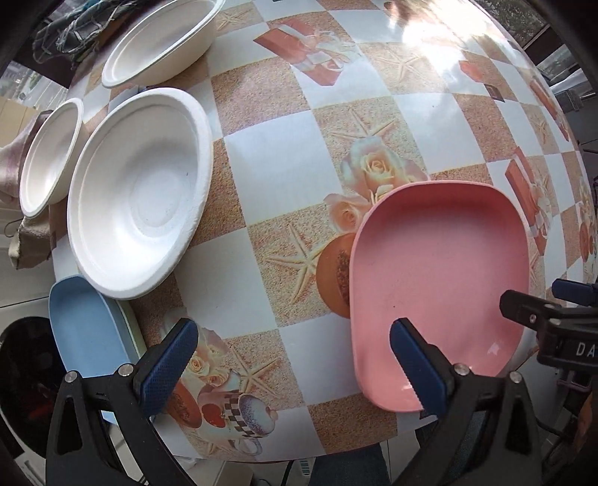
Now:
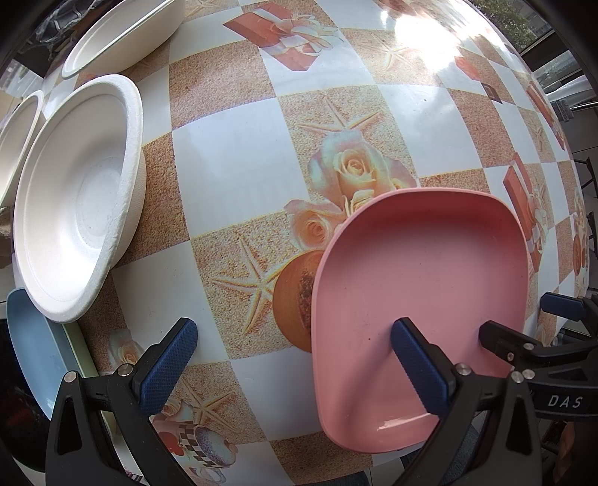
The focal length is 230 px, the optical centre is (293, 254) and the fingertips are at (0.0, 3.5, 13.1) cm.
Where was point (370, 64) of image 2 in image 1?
[385, 76]
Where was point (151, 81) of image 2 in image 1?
[196, 93]
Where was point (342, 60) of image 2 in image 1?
[362, 74]
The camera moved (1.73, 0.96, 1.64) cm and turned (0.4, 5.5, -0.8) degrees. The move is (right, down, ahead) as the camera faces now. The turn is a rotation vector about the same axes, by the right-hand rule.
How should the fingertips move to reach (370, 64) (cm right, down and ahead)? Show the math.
In image 1: (385, 76)
Lens distortion: too large to triangulate
Estimated depth: about 12.6 cm
Right of the camera: about 6.1 cm
Down from the camera: about -14.9 cm
From the fingertips = (right, down, depth) - fingertips = (6.1, -14.9, 12.6) - (0.0, 3.5, 13.1) = (6.1, -18.4, -0.5) cm
Between the fingers? no
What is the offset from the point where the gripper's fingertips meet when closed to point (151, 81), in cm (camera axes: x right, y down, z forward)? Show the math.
In image 1: (196, 93)
Lens distortion: too large to triangulate
Estimated depth: about 12.3 cm
Right of the camera: about -11.8 cm
Down from the camera: about -14.5 cm
From the fingertips = (right, down, depth) - fingertips = (-11.8, -14.5, 12.3) - (0.0, 3.5, 13.1) = (-11.8, -18.0, -0.8) cm
Between the fingers? no
